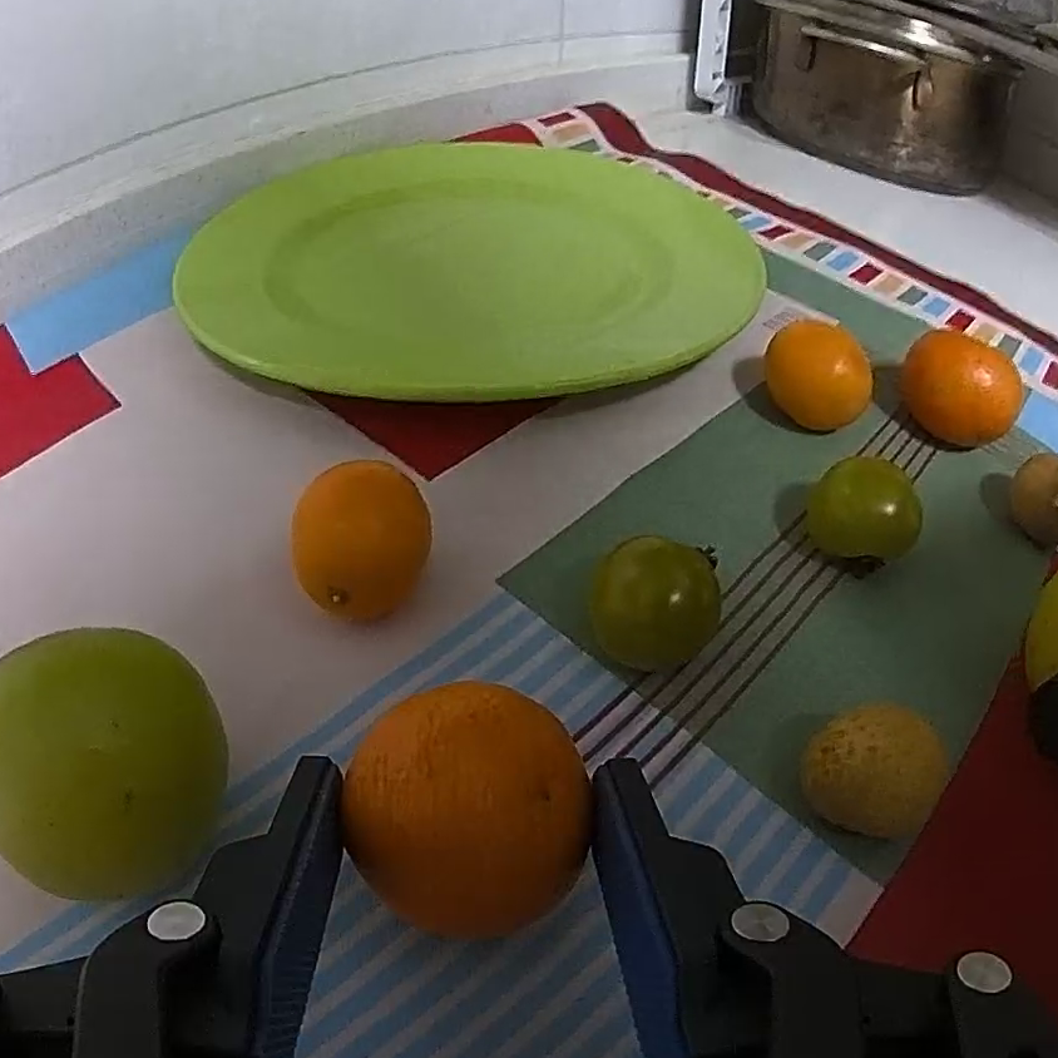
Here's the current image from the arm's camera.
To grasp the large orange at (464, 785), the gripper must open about 3.6 centimeters.
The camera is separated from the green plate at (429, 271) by 27.4 centimeters.
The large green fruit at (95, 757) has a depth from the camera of 10.5 centimeters.
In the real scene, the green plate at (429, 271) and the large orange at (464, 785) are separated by 22.6 centimeters, point to point.
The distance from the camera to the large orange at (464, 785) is 10.1 centimeters.
